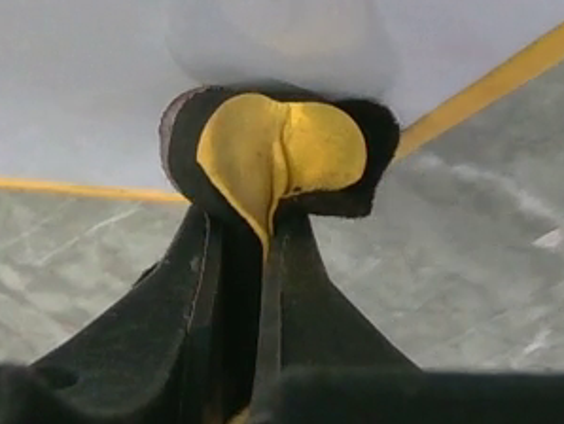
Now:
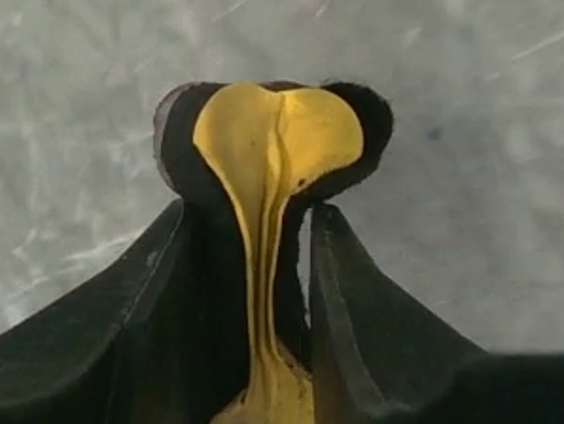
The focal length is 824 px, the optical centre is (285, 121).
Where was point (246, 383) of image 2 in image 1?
moved
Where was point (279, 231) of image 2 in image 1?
moved
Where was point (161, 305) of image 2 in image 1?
on the gripper
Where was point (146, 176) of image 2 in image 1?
out of view
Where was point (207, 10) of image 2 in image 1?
out of view
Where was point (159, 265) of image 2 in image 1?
on the gripper
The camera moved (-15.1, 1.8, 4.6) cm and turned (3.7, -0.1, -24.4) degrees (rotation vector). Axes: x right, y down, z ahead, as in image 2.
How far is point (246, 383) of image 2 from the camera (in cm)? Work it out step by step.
Match in image 1: it moved, so can't triangulate
Depth by eye ≈ 13.1 cm
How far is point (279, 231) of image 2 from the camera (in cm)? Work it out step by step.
Match in image 1: it moved, so can't triangulate
Depth by eye ≈ 13.1 cm
